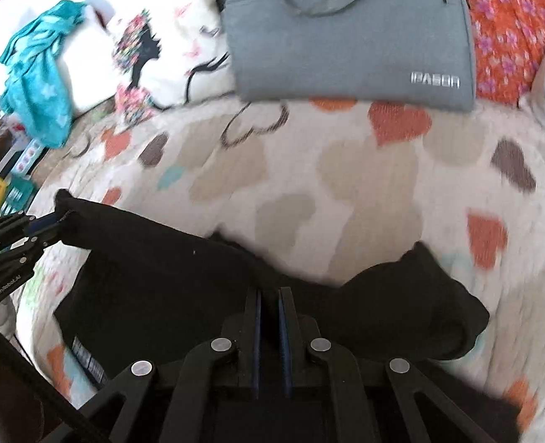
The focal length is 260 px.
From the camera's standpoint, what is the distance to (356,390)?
0.054 metres

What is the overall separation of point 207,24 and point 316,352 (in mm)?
494

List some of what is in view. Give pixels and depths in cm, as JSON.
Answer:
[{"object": "bunched leg", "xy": [427, 307], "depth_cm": 16.0}]

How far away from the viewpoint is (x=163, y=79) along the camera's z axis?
406 mm

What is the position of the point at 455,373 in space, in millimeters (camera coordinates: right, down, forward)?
(144, 117, 136)

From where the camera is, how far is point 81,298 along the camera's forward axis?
259mm

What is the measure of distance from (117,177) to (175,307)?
0.337m

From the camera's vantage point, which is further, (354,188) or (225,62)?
(225,62)

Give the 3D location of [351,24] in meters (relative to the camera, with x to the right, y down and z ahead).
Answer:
(0.111, -0.272, 0.264)

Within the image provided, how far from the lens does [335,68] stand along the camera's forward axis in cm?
30.9

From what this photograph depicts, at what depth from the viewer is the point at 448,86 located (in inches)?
9.65

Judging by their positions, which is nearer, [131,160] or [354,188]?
[354,188]

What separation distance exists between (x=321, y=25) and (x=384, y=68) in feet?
0.354

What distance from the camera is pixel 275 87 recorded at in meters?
0.362

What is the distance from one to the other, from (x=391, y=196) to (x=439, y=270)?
0.089m

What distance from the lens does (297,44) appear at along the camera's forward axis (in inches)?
12.22

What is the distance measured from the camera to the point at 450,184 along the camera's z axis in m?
0.219

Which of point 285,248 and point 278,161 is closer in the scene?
point 285,248
